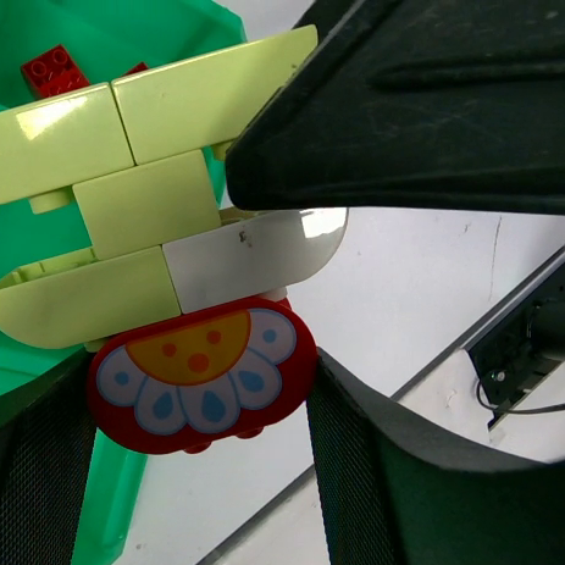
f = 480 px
Leaving out the nearer of the pale yellow-green lego at 137,208 and the red lego at 53,64 to the camera, is the red lego at 53,64 the one left?
yes
Would a gripper starting at the left edge of the image have less or more risk of hitting the red lego at 53,64 than one at the right edge?
more
With columns numbered from the left edge, is the column shift that would bring the red lego at 53,64 to the centre positive or negative?
positive
